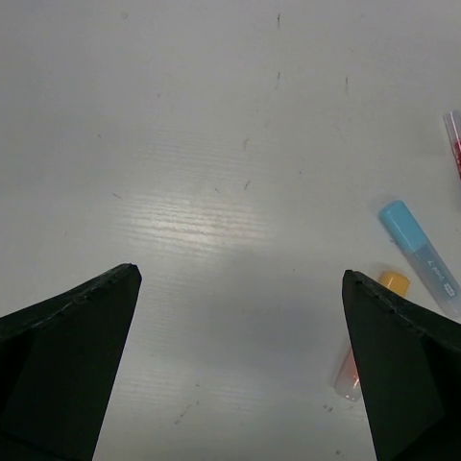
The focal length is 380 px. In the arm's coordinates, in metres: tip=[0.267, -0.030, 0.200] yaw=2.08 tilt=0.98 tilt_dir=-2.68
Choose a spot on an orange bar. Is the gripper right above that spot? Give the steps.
Orange bar: at (393, 280)
Spot straight below the gripper: (234, 272)
Error right in the picture ≈ 0.138 m
Error up in the picture ≈ -0.007 m
Picture right, in the arm's axes = (cos(yaw), sin(yaw)) = (cos(2.08), sin(2.08)) = (-0.487, 0.873)
Picture up, in the arm's axes = (-sin(yaw), cos(yaw)) = (-0.873, -0.487)
Move = error right × picture right + error up × picture up = 0.138 × (-0.487, 0.873) + (-0.007) × (-0.873, -0.487) = (-0.061, 0.124) m
New position = tip + move = (0.267, -0.030) + (-0.061, 0.124) = (0.206, 0.094) m
Length of the move = √((-0.061)² + 0.124²) = 0.138 m
Lined up (within 0.02 m)? 0.138 ≥ 0.02, so no
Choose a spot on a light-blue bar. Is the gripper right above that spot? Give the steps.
Light-blue bar: at (424, 257)
Spot straight below the gripper: (234, 272)
Error right in the picture ≈ 0.165 m
Error up in the picture ≈ 0.013 m
Picture right, in the arm's axes = (cos(yaw), sin(yaw)) = (cos(2.08), sin(2.08)) = (-0.487, 0.873)
Picture up, in the arm's axes = (-sin(yaw), cos(yaw)) = (-0.873, -0.487)
Move = error right × picture right + error up × picture up = 0.165 × (-0.487, 0.873) + 0.013 × (-0.873, -0.487) = (-0.092, 0.138) m
New position = tip + move = (0.267, -0.030) + (-0.092, 0.138) = (0.175, 0.108) m
Length of the move = √((-0.092)² + 0.138²) = 0.166 m
Lined up (within 0.02 m)? 0.166 ≥ 0.02, so no
